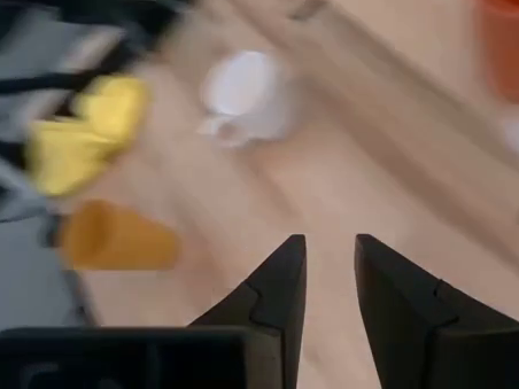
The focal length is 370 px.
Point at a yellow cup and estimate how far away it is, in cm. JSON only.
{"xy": [113, 240], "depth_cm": 41.6}
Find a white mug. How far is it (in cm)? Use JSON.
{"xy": [248, 98], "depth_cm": 43.7}
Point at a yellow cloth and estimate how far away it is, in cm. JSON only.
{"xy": [75, 144], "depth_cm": 62.1}
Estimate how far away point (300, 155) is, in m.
0.491
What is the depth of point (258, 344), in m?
0.044
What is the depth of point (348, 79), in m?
0.496
